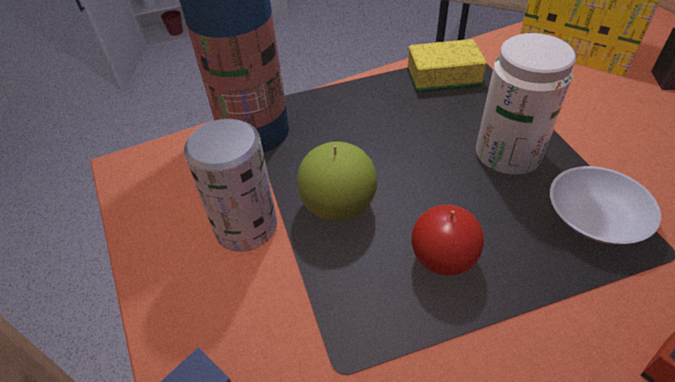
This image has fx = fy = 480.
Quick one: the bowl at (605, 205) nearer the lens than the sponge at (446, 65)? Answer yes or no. Yes.
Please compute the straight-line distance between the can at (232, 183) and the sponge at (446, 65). Roughly 0.351 meters.
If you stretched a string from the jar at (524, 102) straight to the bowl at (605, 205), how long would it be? Roughly 0.145 meters.
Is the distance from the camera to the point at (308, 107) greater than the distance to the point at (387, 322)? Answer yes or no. Yes.
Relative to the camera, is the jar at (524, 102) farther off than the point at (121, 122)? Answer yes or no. No.
